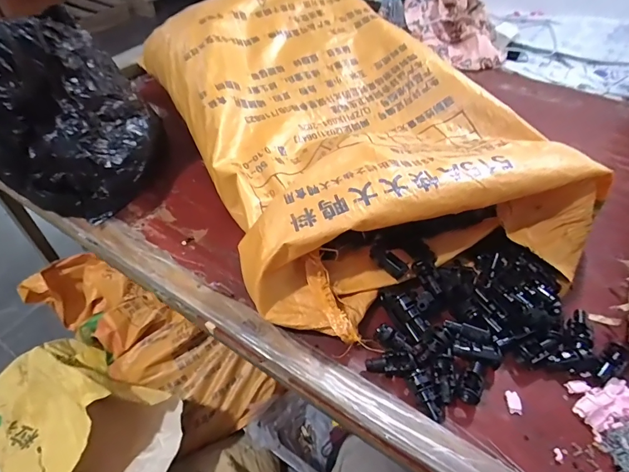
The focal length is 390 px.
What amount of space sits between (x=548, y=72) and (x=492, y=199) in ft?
2.36

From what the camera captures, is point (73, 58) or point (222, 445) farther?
point (222, 445)

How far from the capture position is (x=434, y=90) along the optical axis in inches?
26.10

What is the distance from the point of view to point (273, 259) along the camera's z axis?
44.2cm

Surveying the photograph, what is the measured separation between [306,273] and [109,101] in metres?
0.39

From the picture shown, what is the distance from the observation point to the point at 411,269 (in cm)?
52.5

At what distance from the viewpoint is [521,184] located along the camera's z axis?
0.47 m

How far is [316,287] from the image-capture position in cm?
49.0

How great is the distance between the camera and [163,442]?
739mm

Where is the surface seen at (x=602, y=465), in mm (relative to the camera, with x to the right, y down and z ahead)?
(291, 233, 398)

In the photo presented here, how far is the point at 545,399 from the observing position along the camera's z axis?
0.44 metres

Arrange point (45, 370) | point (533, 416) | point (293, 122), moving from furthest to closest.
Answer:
point (45, 370) → point (293, 122) → point (533, 416)

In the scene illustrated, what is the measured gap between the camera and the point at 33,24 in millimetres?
465

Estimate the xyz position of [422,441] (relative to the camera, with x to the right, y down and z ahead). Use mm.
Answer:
(110, 208, 394)

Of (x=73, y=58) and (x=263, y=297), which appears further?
(x=73, y=58)

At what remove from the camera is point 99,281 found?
3.196ft

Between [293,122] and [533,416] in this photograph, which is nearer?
[533,416]

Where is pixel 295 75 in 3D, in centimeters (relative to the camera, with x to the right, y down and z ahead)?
(-3.7, -29.3, 71.2)

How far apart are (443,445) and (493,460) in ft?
0.16

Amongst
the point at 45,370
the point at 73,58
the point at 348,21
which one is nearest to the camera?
the point at 73,58

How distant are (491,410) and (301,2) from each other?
0.78 m

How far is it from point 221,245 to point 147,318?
503 millimetres

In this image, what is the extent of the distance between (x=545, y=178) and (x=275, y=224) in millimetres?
325
